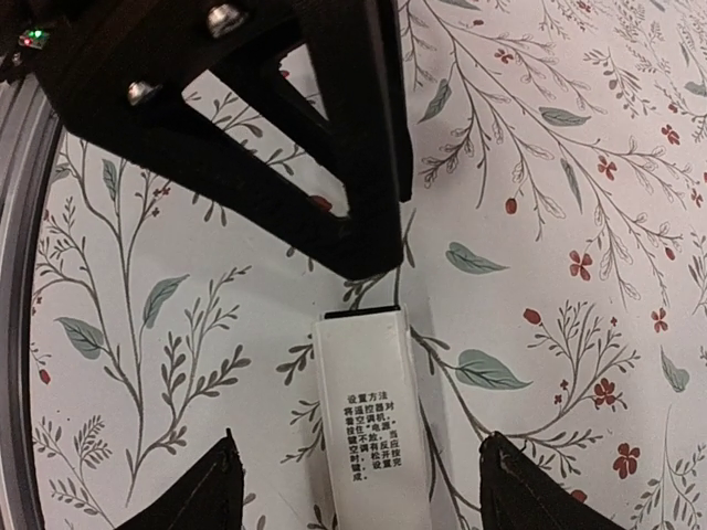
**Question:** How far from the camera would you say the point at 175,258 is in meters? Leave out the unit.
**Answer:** 0.149

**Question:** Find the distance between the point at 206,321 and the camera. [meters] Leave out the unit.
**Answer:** 0.141

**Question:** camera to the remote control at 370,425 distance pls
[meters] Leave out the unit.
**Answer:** 0.104

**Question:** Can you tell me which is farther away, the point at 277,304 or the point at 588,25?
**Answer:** point at 588,25

